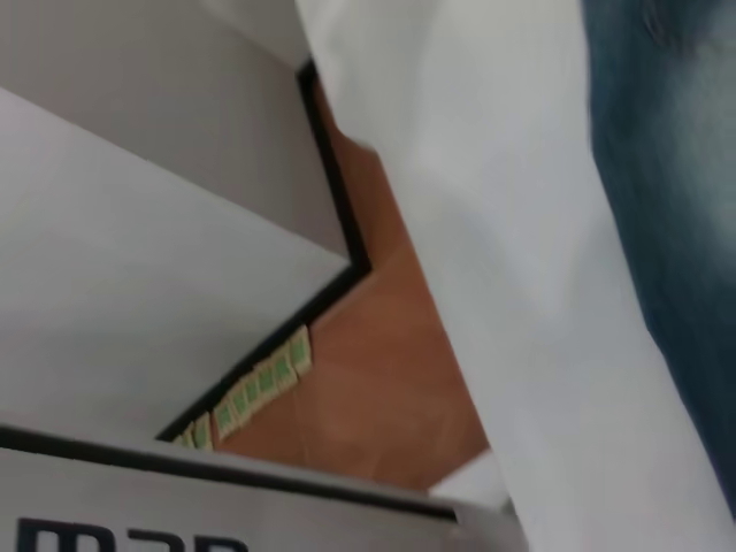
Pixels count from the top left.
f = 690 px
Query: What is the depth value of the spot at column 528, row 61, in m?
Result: 0.404 m from the camera.
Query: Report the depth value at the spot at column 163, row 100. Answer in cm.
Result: Estimated at 141.1 cm.
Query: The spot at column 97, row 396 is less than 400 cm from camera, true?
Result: yes
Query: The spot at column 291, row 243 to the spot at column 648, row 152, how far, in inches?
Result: Just about 47.5 in.
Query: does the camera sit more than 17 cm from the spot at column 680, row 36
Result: yes
